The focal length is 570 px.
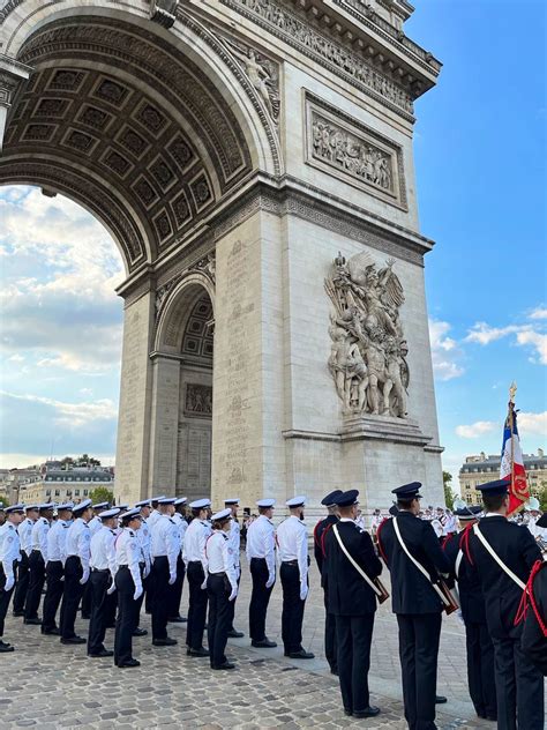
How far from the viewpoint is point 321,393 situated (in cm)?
1644

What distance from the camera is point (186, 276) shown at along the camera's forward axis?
21.0 meters

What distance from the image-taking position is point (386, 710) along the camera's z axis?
4.82 m

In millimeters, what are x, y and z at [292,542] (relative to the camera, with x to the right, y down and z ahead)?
(221, 2052, 6641)

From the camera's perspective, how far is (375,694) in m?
5.21

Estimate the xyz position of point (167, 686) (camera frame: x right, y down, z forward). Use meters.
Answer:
(-1.00, 3.05, 5.44)

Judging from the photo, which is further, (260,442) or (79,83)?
(79,83)

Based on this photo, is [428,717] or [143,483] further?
[143,483]

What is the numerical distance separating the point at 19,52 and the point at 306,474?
12.7m

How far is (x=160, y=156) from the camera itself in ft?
68.1

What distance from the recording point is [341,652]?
498cm

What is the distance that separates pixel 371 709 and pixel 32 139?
2157 cm

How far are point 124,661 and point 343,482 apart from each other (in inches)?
418

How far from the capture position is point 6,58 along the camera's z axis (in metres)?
12.9

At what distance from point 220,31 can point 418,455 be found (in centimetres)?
1422

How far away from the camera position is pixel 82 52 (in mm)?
17109

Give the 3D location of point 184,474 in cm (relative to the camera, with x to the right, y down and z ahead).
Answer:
(-334, 408, 2142)

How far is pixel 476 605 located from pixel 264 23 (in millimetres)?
18869

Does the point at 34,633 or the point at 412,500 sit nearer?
the point at 412,500

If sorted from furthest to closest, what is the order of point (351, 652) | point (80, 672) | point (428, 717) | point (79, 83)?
point (79, 83) > point (80, 672) > point (351, 652) > point (428, 717)

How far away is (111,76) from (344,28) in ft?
27.4

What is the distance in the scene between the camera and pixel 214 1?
17.2m

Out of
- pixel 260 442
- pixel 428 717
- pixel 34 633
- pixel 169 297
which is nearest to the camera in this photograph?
pixel 428 717
